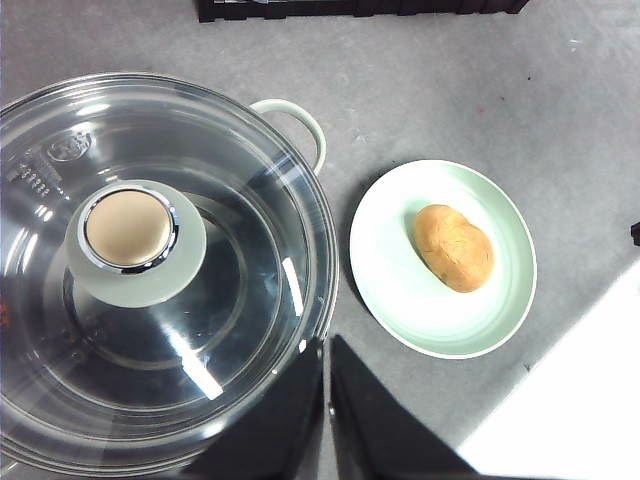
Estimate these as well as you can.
How do pixel (256, 206) and pixel (88, 244) compare, which is closer to the camera?
Answer:
Pixel (88, 244)
How do pixel (377, 305) and pixel (290, 228) compare, which is closer to the camera?
Answer:
Pixel (290, 228)
How do pixel (95, 185) and pixel (21, 93) compare, which is closer to the camera?
Answer:
Pixel (95, 185)
What's the range from the camera to pixel (566, 304) (centimetres)?
Answer:
50.4 centimetres
